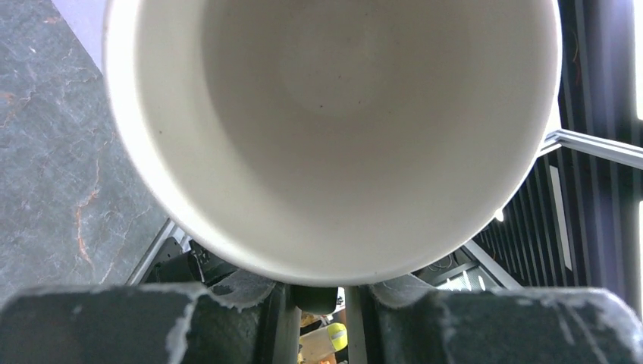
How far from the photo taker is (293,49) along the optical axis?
0.111 meters

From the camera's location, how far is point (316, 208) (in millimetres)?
93

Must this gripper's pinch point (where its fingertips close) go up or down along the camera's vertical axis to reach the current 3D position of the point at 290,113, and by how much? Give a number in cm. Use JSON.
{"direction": "up", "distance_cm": 4.2}

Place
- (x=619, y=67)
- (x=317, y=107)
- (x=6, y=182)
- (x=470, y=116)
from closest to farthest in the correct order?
(x=470, y=116), (x=317, y=107), (x=6, y=182), (x=619, y=67)

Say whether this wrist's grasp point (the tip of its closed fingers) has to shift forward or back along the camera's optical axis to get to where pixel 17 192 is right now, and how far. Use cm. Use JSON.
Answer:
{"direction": "forward", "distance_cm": 20.3}

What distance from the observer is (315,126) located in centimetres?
11.3

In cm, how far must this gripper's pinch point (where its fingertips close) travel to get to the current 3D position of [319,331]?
79.9

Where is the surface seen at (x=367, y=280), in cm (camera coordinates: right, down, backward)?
(0.9, 2.2, -7.3)

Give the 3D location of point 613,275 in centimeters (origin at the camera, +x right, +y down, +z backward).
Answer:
(228.8, 73.8, -258.6)

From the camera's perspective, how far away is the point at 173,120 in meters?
0.080

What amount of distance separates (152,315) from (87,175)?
1.782ft

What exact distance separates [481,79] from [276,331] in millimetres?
80

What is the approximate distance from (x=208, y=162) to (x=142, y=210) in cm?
55.3

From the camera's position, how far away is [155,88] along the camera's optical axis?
77mm

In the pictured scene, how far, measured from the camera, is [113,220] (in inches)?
18.83

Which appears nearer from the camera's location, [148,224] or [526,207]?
[148,224]

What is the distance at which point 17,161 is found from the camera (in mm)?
370

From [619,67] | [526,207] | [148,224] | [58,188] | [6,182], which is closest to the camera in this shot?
[6,182]

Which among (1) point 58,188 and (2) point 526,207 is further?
(2) point 526,207

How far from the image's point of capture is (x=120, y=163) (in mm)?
557

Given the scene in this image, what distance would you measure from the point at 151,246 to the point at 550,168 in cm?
314.2

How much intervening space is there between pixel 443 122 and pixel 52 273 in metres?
0.432

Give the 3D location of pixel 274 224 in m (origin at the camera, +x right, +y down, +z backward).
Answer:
(-0.013, 0.011, -0.085)

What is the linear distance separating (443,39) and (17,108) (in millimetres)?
520

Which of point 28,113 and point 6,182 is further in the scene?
point 28,113

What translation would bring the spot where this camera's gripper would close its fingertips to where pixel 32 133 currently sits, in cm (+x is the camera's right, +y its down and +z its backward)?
(-36.7, -8.1, -25.8)

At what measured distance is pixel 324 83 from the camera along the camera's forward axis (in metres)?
0.114
